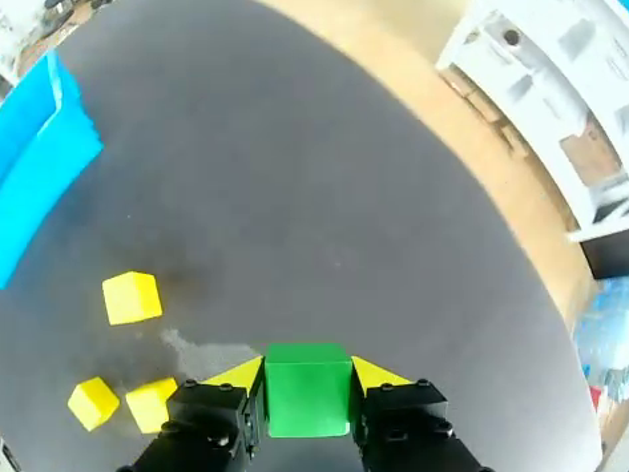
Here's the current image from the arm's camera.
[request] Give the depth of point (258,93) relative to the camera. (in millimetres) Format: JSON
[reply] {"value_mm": 211}
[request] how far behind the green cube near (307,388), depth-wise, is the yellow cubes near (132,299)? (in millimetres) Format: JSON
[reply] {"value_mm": 59}
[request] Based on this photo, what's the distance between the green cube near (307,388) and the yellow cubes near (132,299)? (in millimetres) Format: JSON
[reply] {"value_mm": 130}
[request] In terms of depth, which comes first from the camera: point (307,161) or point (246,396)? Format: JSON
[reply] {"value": "point (246,396)"}
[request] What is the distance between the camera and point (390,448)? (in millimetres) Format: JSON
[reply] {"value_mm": 56}
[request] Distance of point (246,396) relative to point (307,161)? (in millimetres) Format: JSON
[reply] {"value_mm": 162}
